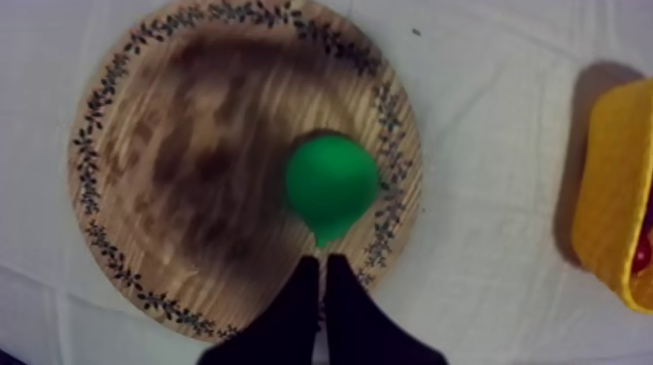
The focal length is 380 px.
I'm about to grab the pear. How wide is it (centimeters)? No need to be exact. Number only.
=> 6
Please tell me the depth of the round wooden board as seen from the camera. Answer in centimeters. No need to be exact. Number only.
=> 29
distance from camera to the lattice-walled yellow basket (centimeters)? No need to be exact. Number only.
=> 26
